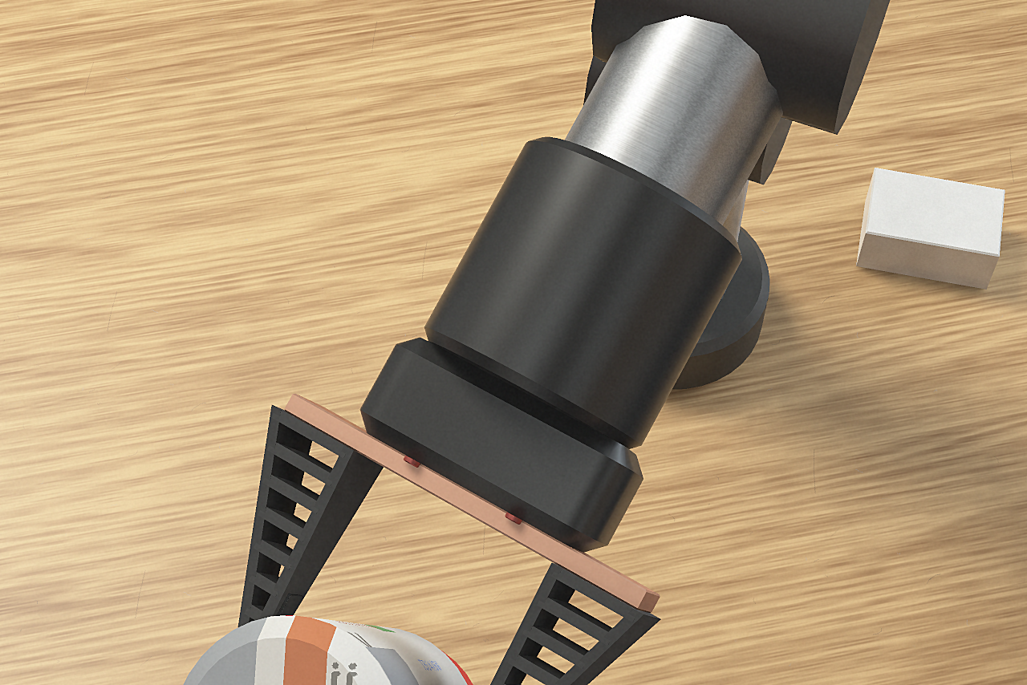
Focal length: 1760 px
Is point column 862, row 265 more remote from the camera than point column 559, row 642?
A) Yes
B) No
A
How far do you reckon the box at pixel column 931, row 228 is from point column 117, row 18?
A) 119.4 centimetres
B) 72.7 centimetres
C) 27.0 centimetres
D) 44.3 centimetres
D
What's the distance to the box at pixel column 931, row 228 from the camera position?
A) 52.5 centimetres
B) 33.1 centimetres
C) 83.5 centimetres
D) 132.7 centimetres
C
